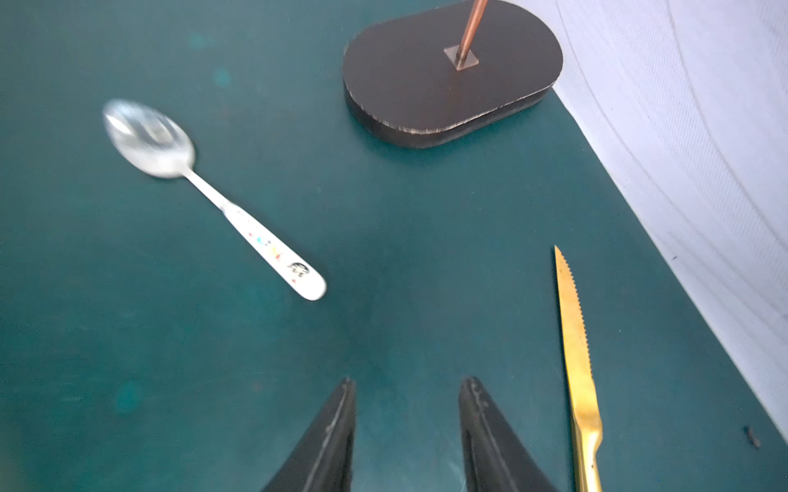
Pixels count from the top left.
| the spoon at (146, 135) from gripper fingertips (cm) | 24.7 |
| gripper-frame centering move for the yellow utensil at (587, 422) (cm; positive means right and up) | 12.8, -9.5 |
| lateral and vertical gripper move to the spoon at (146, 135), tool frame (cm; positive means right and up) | -18.5, 6.4 |
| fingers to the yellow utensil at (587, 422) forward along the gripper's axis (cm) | 5.4 |
